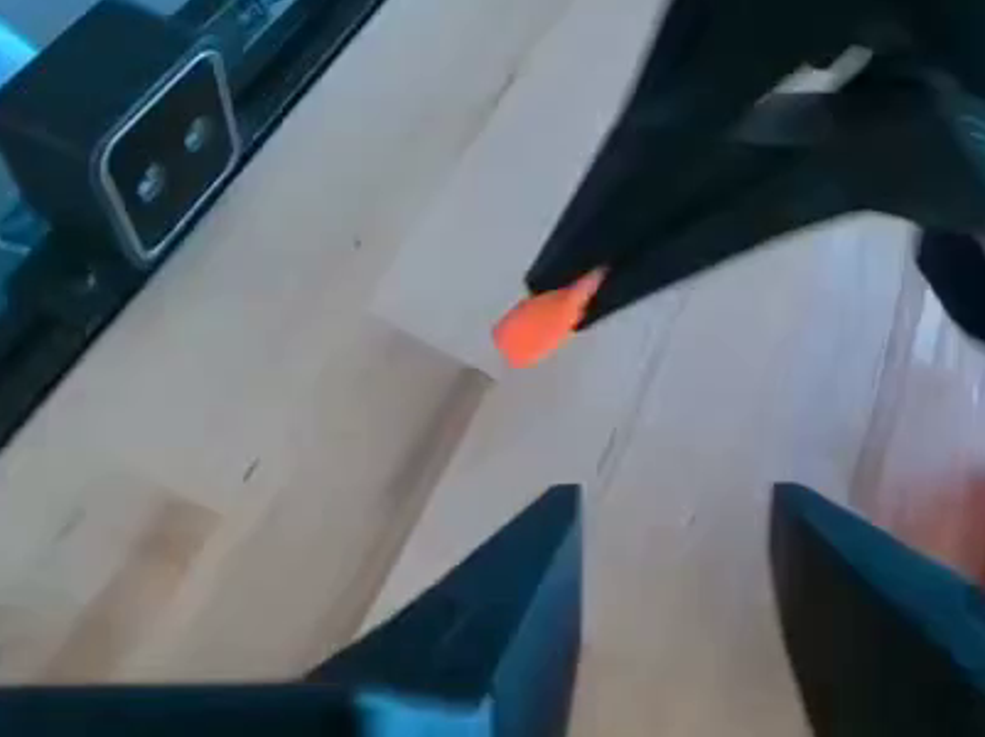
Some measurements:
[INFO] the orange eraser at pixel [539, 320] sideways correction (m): left by 0.026
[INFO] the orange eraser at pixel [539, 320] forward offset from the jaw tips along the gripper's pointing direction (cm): 6.0
